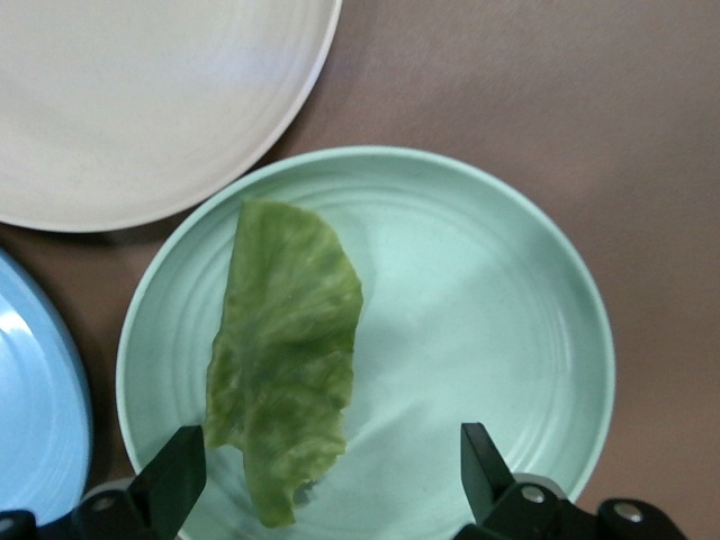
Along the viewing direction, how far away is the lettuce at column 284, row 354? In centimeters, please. 17.3 cm
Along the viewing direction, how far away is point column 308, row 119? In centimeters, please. 18.5 cm
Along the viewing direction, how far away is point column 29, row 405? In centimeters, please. 19.9 cm
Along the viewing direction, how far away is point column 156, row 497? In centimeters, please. 11.5 cm
